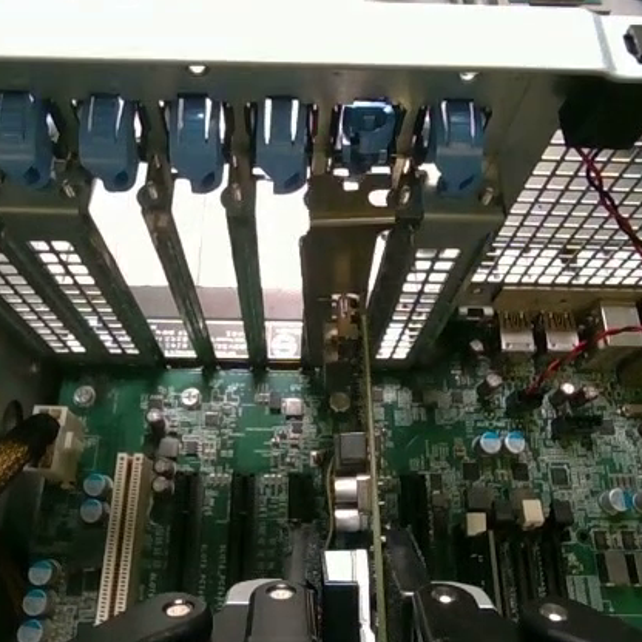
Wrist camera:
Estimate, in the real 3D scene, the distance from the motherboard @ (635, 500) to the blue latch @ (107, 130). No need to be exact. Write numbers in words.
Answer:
twenty-two centimetres
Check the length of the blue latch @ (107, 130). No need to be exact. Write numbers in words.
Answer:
two centimetres
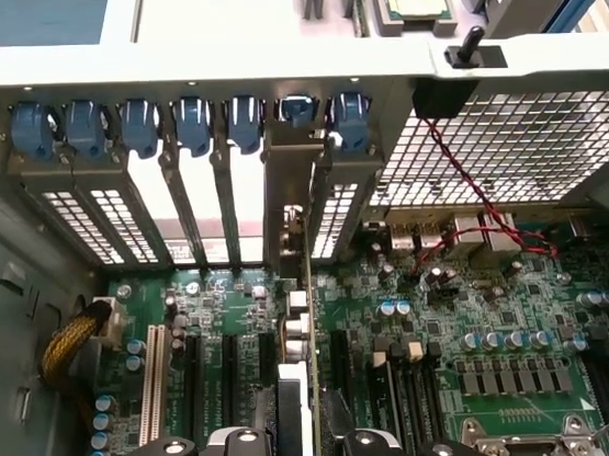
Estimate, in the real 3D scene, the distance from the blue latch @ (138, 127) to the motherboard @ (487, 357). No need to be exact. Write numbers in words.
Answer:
twenty-two centimetres
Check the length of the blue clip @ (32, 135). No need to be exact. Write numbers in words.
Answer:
two centimetres
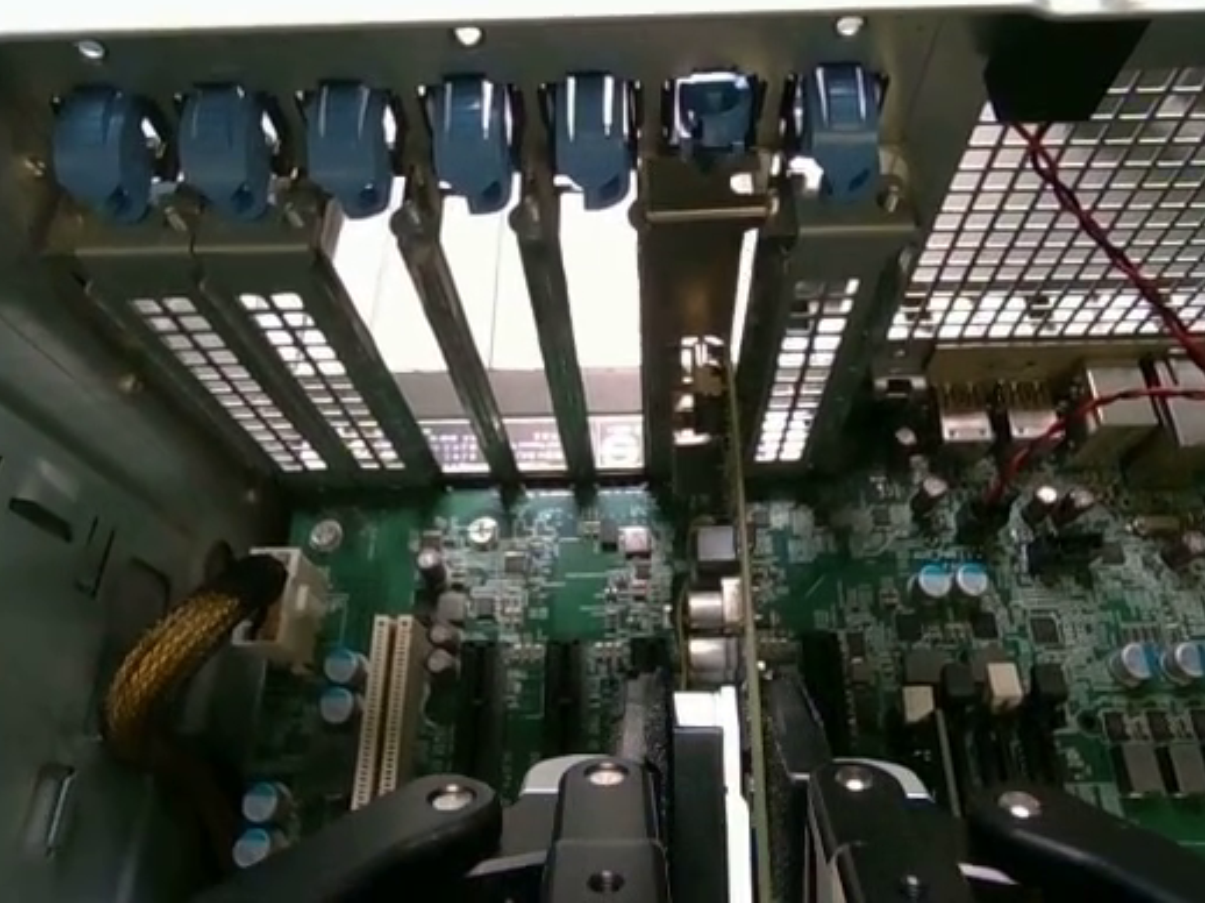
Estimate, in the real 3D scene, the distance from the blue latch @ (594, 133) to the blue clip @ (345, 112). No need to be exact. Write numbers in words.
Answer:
four centimetres
